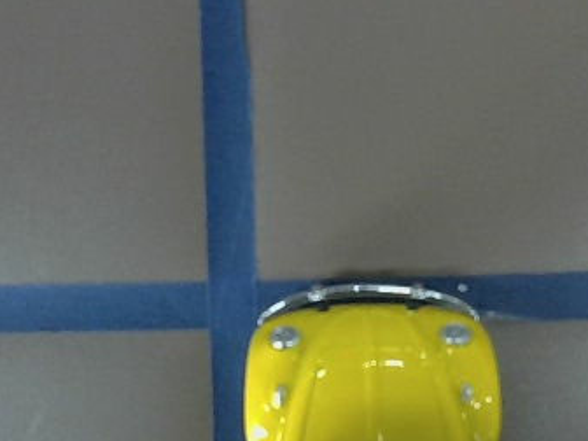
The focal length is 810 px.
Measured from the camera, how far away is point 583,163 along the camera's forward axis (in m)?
0.165

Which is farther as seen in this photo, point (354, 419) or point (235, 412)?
point (235, 412)

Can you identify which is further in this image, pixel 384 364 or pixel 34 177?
pixel 34 177

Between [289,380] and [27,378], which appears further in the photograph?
[27,378]

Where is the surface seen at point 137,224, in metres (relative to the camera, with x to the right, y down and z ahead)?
(-0.032, 0.001, 0.169)

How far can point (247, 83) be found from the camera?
16.8cm

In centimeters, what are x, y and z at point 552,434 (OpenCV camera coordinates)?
(5.4, 4.5, 16.7)

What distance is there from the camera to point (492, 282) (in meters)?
0.167

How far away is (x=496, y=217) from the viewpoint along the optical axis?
0.166 meters

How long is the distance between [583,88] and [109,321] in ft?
0.356

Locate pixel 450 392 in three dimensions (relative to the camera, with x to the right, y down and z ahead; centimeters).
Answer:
(2.8, 3.0, 14.1)

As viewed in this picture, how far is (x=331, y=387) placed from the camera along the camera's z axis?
0.461 ft

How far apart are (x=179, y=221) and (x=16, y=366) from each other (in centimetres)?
4.7

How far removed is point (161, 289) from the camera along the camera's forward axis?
0.556 feet

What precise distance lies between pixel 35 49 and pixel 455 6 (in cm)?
8.5

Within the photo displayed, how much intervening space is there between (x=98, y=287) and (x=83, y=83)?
0.138 ft

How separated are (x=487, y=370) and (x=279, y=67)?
0.239 ft

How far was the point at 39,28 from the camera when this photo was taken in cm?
16.9

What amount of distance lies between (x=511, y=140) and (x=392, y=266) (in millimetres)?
35

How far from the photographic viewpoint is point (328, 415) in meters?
0.138

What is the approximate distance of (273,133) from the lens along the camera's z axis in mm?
168
